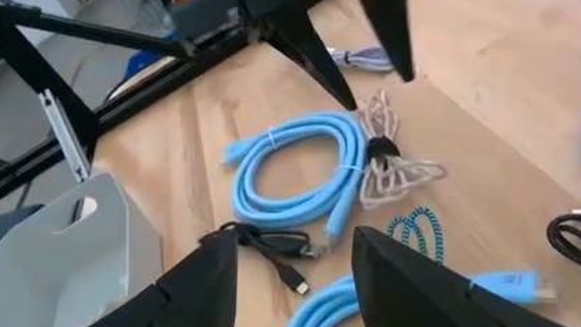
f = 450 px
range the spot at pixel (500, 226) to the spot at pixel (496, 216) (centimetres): 0.8
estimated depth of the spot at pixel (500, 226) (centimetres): 28.5
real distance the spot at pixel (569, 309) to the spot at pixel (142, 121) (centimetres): 58.6
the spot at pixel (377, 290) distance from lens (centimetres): 9.1
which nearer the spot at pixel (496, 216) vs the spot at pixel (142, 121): spot at pixel (496, 216)
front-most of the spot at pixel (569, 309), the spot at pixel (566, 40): spot at pixel (569, 309)
